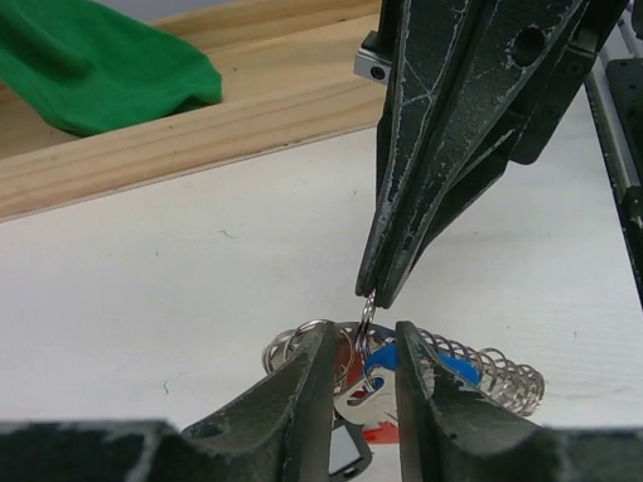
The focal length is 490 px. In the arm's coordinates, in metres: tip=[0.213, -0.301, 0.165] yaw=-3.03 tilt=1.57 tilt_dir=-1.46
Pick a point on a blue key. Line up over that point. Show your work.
Blue key: at (383, 357)
Going straight down, the gripper lands at: (365, 339)
Offset right in the picture ≈ 0.005 m
Offset up in the picture ≈ -0.005 m
Picture right, in the arm's axes = (cos(yaw), sin(yaw)) = (cos(-3.03), sin(-3.03)) = (-0.994, -0.111)
Picture up, in the arm's axes = (-sin(yaw), cos(yaw)) = (0.111, -0.994)
Move = offset right × picture right + offset up × picture up = 0.005 × (-0.994, -0.111) + (-0.005) × (0.111, -0.994) = (-0.006, 0.004) m
Goal = tip + move = (0.213, -0.301) + (-0.006, 0.004) = (0.207, -0.297) m
Length of the move = √((-0.006)² + 0.004²) = 0.007 m
Lined up before the move (within 0.02 m)? 0.007 < 0.02, so yes
